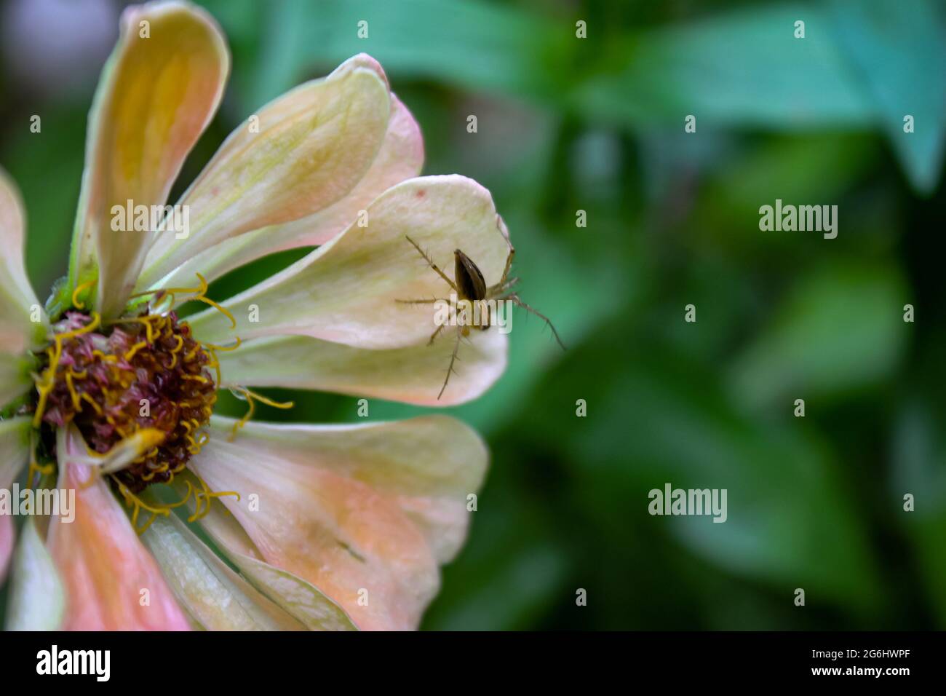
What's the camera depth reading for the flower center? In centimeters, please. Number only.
12.7
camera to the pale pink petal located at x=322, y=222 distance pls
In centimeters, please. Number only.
13.3
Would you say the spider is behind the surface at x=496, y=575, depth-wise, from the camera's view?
Nope
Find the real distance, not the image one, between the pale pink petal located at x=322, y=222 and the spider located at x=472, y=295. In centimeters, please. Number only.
1.5
